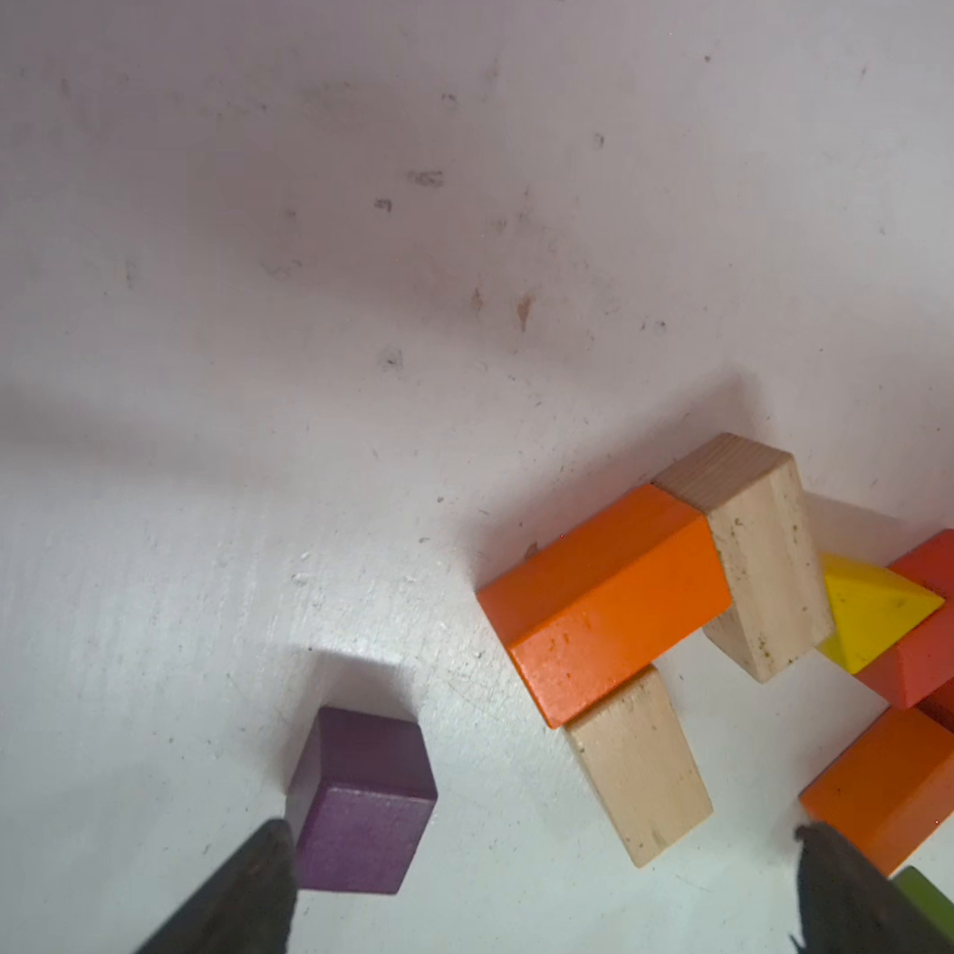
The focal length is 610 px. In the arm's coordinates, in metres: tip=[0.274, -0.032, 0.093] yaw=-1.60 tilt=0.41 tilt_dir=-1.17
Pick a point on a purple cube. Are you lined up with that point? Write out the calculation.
Purple cube: pixel (361, 804)
Where the gripper would land: (428, 621)
Error right in the image ≈ -0.023 m
Error up in the image ≈ -0.028 m
Image right, in the arm's axes = (cos(yaw), sin(yaw)) = (cos(-1.60), sin(-1.60)) = (-0.029, -1.000)
Image up, in the arm's axes = (-sin(yaw), cos(yaw)) = (1.000, -0.029)
Move = error right * image right + error up * image up = -0.023 * (-0.029, -1.000) + (-0.028) * (1.000, -0.029) = (-0.027, 0.024) m
Goal = tip + move = (0.274, -0.032) + (-0.027, 0.024) = (0.247, -0.008) m
Length of the move = sqrt((-0.027)^2 + 0.024^2) = 0.036 m
Lined up (within 0.02 m)? 0.036 >= 0.02, so no
